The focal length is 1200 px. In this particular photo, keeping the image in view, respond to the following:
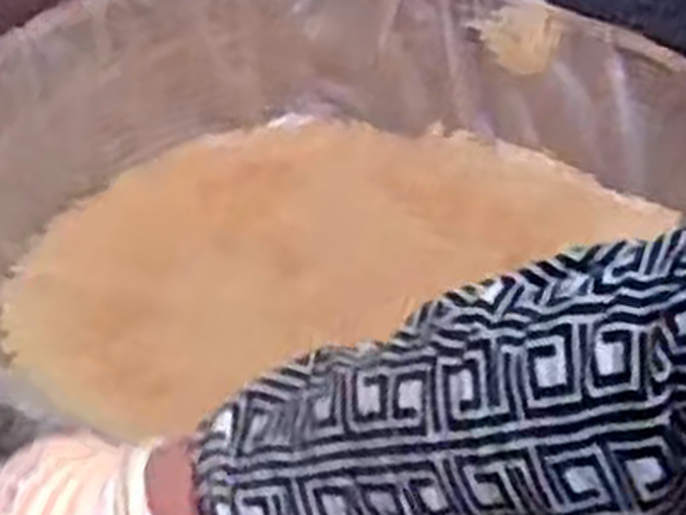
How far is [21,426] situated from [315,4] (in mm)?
639

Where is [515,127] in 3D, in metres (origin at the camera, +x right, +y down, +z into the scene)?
(0.182, -0.137, 1.259)

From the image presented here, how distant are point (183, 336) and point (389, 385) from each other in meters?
0.628

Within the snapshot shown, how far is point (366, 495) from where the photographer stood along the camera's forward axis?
16.96 inches

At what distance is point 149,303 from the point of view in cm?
106.0

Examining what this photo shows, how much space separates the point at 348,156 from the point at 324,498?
830mm

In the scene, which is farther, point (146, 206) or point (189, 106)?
point (189, 106)

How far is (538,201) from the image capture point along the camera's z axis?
1176 mm

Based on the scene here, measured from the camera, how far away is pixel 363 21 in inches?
50.25

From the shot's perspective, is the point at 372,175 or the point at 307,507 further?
the point at 372,175

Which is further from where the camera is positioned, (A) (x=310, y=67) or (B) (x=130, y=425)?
(A) (x=310, y=67)

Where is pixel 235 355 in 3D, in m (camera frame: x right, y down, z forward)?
(-0.090, 0.081, 1.026)

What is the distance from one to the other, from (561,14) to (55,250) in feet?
1.863

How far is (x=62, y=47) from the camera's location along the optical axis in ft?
3.799

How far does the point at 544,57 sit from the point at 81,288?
536mm

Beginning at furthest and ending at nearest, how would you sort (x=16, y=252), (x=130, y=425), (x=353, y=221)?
1. (x=353, y=221)
2. (x=16, y=252)
3. (x=130, y=425)

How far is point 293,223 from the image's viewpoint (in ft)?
3.850

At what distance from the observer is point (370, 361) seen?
1.435ft

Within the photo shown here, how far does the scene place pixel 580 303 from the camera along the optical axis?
15.26 inches

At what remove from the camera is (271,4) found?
1230 millimetres

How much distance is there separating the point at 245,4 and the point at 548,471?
90.4 centimetres

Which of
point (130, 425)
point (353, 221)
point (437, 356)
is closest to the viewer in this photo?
point (437, 356)

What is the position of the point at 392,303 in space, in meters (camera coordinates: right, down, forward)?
(0.045, 0.041, 1.090)
